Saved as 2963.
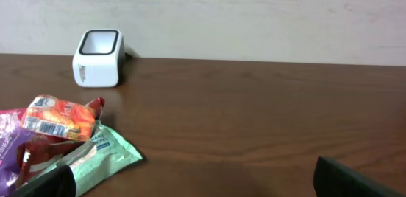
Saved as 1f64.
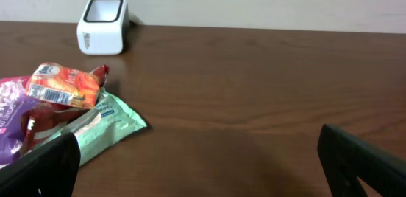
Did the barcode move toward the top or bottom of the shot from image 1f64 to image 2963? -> bottom
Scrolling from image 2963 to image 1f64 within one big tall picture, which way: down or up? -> down
